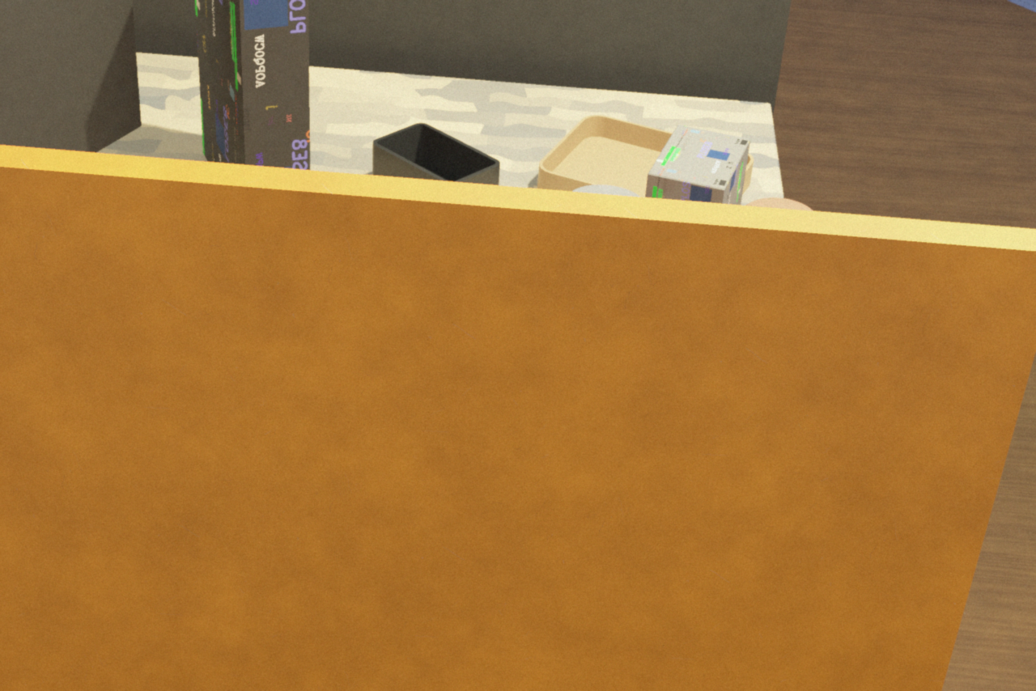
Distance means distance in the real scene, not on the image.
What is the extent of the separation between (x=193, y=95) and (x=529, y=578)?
1.002 meters

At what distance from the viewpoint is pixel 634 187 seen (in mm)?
1622

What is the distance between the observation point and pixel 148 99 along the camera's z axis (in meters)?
1.724

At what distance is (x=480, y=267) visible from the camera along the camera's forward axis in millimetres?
770

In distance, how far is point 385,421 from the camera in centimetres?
82.2

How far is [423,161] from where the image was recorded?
1.628m

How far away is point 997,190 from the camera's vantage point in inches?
142.62

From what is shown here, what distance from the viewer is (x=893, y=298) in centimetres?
76.5

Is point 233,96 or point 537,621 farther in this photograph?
point 233,96

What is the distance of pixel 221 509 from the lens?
2.819 feet

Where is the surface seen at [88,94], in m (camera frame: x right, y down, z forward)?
(-0.361, -0.211, 1.420)

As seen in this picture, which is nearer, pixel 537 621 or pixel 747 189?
pixel 537 621

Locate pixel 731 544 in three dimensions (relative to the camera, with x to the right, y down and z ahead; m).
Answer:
(0.107, 0.101, 0.851)

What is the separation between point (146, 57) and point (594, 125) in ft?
1.620

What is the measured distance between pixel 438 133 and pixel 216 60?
0.733 feet

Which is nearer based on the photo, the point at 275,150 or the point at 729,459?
the point at 729,459

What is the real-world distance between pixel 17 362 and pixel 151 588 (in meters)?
0.151

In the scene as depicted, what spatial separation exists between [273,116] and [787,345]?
0.751 m

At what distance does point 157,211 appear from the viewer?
764mm

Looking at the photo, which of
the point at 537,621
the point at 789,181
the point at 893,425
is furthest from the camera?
the point at 789,181

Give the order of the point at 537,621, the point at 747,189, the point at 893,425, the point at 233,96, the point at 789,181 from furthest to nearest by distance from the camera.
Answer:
the point at 789,181 > the point at 747,189 > the point at 233,96 > the point at 537,621 > the point at 893,425

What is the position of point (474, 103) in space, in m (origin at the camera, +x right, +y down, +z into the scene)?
(-0.045, -0.252, 1.759)

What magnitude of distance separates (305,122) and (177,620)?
24.99 inches
